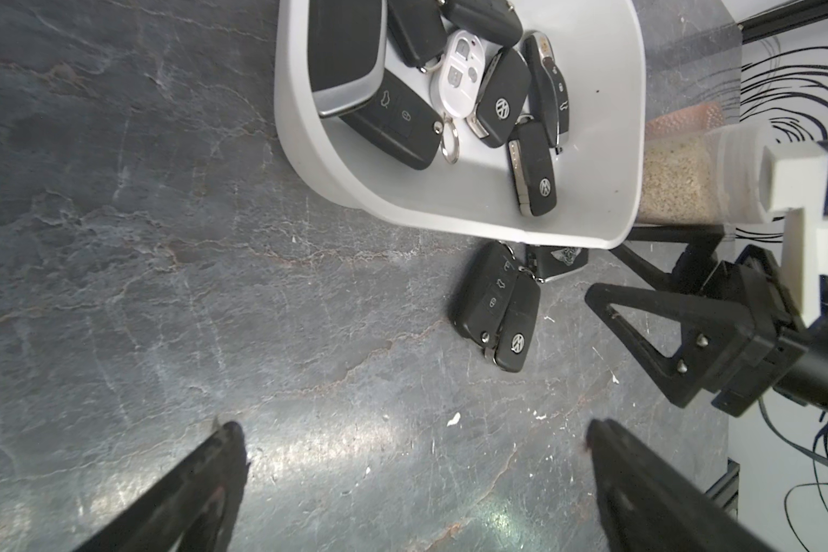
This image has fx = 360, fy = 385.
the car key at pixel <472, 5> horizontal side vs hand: right
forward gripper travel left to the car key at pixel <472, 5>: 184 millimetres
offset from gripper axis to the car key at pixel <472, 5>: right: 33 millimetres; up: 102 millimetres
